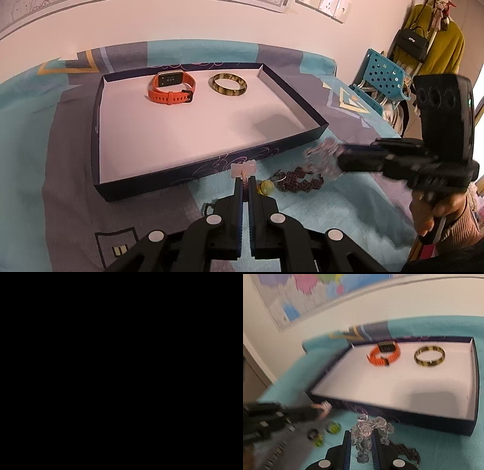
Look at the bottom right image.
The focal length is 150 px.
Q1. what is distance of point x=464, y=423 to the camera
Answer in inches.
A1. 4.9 inches

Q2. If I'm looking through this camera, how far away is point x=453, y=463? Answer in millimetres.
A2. 122 millimetres

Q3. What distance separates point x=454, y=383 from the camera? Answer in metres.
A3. 0.202 metres

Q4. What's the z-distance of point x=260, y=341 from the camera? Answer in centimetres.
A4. 97.4 centimetres

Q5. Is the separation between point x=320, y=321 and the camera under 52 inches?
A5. yes

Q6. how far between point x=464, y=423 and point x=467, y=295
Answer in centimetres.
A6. 29.2 centimetres

